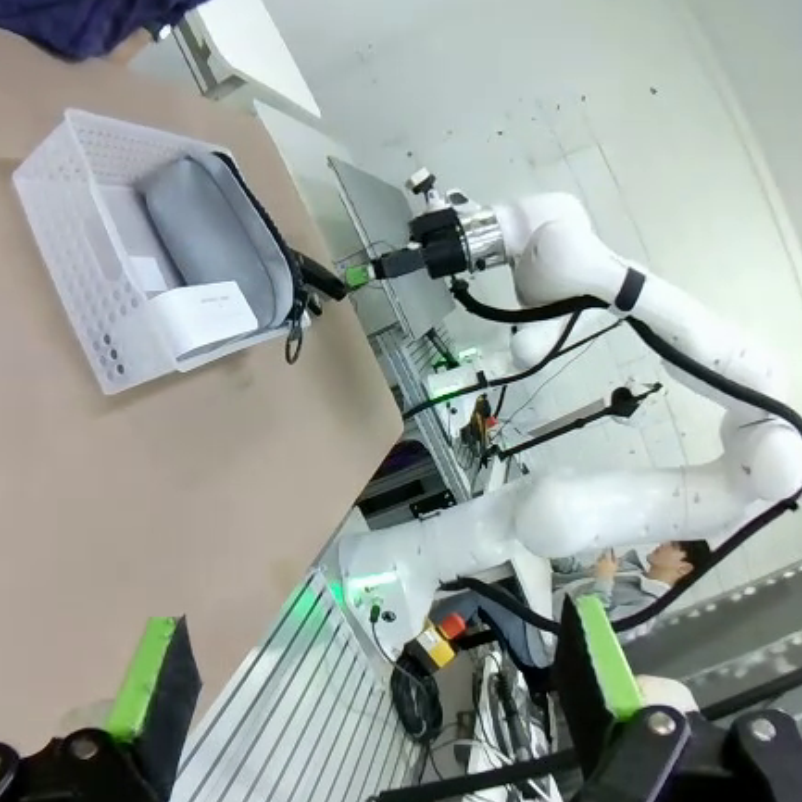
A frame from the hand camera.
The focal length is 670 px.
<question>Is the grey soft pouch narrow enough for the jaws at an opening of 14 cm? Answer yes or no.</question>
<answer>Yes.</answer>
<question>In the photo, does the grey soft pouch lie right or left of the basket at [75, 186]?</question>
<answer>right</answer>
